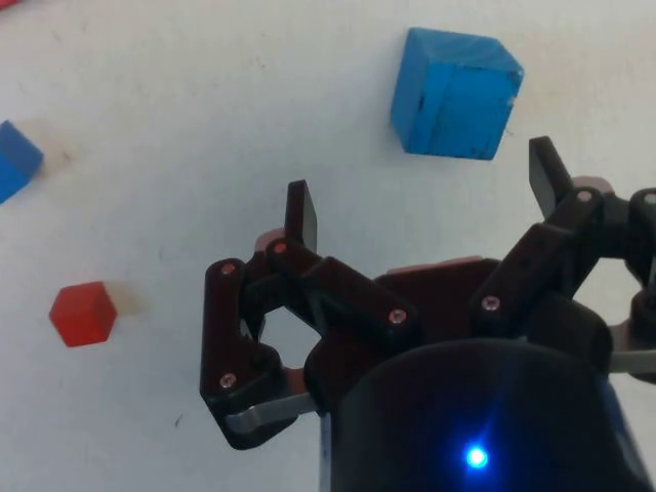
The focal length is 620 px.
Query: closer to camera: the small red block at (82,312) or the small blue block at (15,160)?
Result: The small blue block
Query: Tell me the distance between the camera and the large blue block at (453,94).
Result: 0.299 m
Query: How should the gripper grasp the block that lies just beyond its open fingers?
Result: Grip two opposite side faces.
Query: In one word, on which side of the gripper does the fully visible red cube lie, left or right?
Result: Left
Query: If I'm looking through this camera, how far away is pixel (202,125)?
Result: 0.353 m
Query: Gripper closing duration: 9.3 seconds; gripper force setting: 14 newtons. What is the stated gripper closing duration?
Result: The stated gripper closing duration is 9.3 seconds.
Query: closer to camera: pixel (96,39) or pixel (122,209)?
Result: Pixel (96,39)
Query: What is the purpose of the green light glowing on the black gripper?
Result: The light glowing on the gripper is blue, not green.
